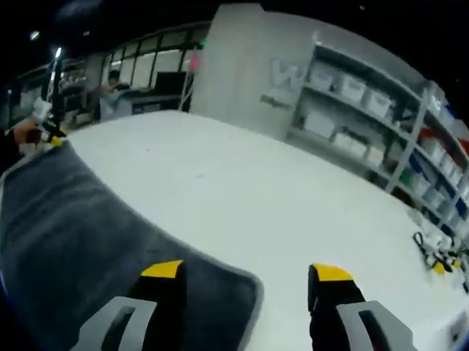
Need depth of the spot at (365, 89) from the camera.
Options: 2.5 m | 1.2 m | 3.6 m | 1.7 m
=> 1.2 m
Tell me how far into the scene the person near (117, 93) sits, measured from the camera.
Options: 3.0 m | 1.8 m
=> 1.8 m
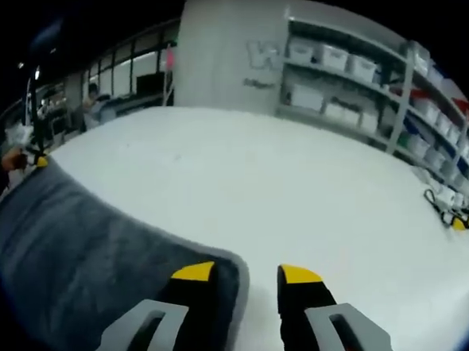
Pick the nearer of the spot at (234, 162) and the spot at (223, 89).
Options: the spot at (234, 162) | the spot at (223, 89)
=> the spot at (234, 162)
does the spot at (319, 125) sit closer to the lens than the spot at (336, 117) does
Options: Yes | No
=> No
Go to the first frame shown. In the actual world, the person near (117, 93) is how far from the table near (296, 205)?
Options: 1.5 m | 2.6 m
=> 2.6 m
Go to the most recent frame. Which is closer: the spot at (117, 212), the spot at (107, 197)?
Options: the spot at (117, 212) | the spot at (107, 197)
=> the spot at (117, 212)
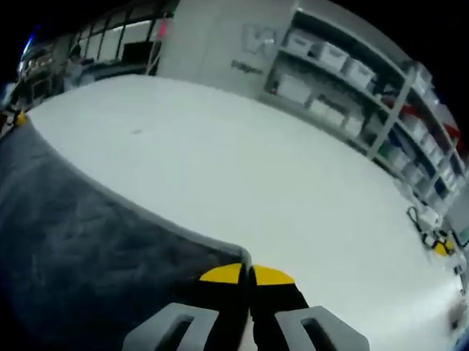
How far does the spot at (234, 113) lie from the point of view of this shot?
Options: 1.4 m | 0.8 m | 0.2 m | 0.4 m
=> 0.4 m
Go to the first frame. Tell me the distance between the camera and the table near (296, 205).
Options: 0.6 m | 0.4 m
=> 0.4 m
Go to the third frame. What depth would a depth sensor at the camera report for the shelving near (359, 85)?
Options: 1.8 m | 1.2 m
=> 1.2 m
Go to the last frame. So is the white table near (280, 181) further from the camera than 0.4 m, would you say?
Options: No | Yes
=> No
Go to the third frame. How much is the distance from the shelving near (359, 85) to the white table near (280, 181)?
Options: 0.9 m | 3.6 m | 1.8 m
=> 1.8 m
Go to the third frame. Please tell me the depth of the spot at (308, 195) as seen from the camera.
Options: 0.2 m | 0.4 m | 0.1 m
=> 0.2 m
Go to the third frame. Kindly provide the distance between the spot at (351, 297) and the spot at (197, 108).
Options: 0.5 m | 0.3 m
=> 0.5 m
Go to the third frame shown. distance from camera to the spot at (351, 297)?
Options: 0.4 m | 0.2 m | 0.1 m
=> 0.1 m
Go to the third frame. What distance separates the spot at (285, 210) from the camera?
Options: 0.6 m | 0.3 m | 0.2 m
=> 0.2 m
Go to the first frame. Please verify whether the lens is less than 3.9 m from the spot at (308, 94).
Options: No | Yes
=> Yes
